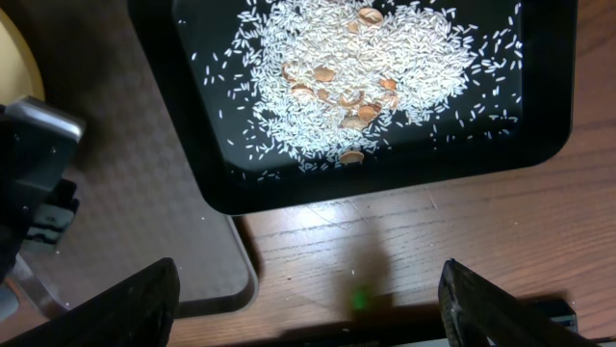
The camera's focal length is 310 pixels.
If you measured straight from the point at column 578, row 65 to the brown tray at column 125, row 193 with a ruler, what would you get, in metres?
approximately 0.405 m

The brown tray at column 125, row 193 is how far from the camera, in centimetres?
approximately 31.8 cm

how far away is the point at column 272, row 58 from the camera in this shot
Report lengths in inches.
approximately 9.7 in

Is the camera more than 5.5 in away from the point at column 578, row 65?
yes

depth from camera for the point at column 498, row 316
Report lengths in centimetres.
approximately 7.0 cm

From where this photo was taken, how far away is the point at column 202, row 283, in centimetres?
approximately 35.1 cm

